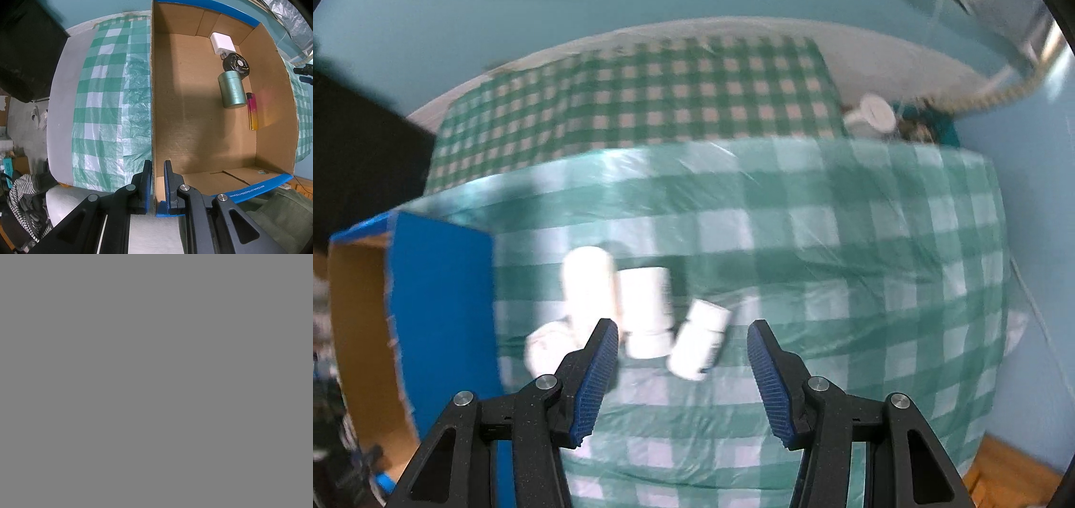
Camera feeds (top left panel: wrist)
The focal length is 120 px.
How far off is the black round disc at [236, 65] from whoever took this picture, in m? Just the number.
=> 0.183
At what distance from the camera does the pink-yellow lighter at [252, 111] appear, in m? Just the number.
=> 0.199
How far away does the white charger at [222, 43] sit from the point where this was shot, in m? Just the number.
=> 0.191
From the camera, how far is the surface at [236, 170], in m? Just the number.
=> 0.192
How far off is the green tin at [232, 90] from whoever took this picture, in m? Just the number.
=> 0.173
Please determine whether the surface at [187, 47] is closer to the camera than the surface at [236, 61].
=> No.
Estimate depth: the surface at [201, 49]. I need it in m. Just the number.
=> 0.216
